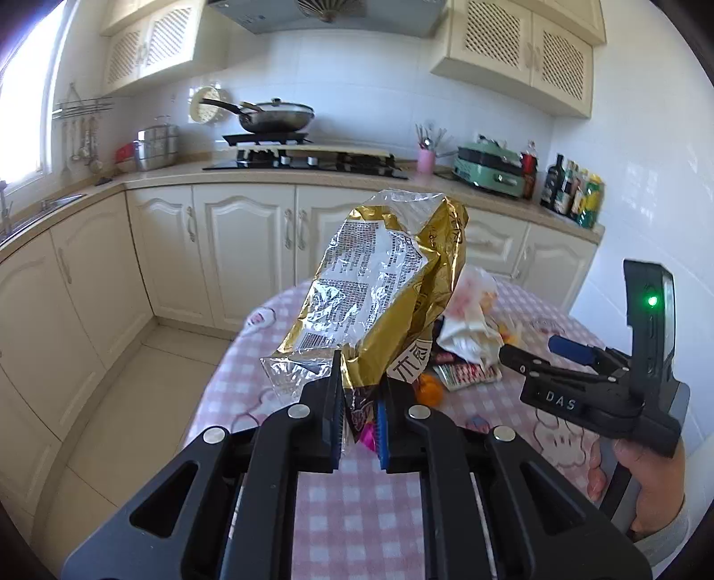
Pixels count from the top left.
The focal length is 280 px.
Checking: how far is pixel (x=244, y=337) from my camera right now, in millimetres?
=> 293 millimetres, roughly.
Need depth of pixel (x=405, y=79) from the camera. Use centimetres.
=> I'd say 105.4 centimetres.
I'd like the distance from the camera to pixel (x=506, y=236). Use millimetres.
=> It's about 870 millimetres away.
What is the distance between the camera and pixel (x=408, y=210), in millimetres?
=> Its depth is about 132 millimetres.
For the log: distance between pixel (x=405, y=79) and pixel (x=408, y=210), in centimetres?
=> The distance is about 137.7 centimetres.
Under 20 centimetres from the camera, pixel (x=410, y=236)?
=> yes
